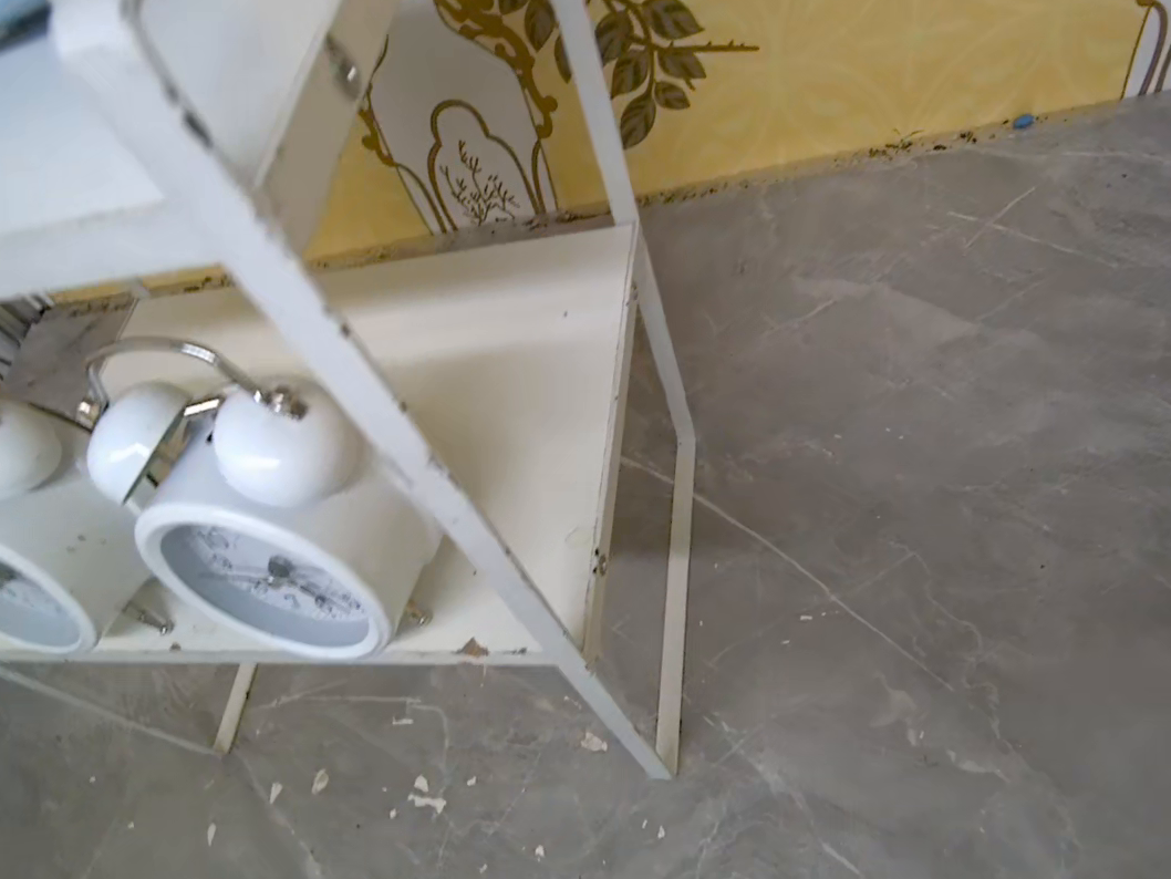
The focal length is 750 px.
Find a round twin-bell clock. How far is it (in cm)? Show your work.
Location: (285, 531)
Edges: (95, 422), (420, 576)
Size in pixels = sqrt((420 - 95)^2 + (576 - 422)^2) = 360 px
True size: about 11.2 cm
Depth = focal length * true size / size in pixels = 750 * 11.2 / 360 = 23.3 cm
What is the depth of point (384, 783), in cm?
42.9
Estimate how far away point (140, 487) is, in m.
0.25
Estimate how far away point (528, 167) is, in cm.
64.4
